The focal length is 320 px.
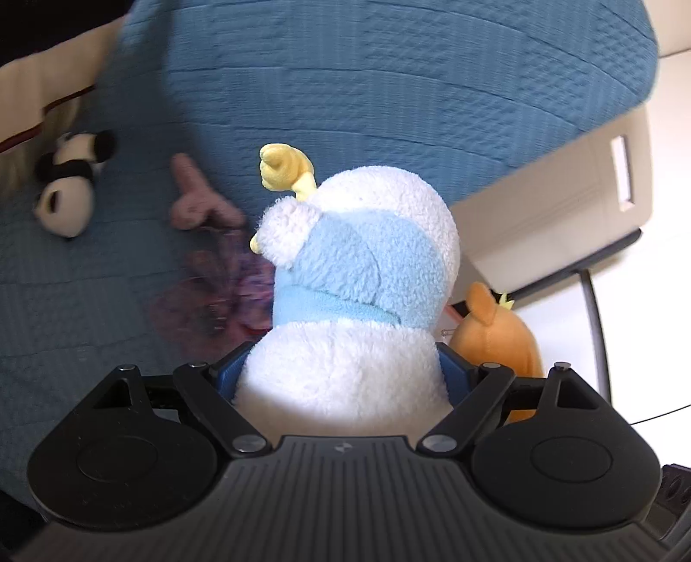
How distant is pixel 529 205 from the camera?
38.4 centimetres

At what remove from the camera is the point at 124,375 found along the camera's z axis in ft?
0.27

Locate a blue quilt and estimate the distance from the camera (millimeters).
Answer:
(388, 87), 226 millimeters

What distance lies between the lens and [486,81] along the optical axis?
0.21 m

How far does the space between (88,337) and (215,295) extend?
0.513 feet

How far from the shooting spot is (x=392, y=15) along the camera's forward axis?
0.18 m

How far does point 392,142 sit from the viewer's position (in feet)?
0.86

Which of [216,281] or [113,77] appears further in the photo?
[216,281]

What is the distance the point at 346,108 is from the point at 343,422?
0.24 meters

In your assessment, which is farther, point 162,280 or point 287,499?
point 162,280

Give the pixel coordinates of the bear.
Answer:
(496, 328)

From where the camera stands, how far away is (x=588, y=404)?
71 millimetres

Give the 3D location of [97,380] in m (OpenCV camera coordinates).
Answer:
(-0.228, 0.097, 0.223)

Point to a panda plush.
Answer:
(69, 185)

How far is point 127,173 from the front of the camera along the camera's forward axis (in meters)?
0.30

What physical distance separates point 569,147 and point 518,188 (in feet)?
0.30

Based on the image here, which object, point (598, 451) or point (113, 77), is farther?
point (113, 77)

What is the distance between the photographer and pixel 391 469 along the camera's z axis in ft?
0.18

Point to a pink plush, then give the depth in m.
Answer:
(194, 199), 0.320 m

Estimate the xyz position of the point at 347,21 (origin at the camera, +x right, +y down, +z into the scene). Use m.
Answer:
(0.001, -0.188, 0.188)

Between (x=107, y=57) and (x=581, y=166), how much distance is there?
0.55m
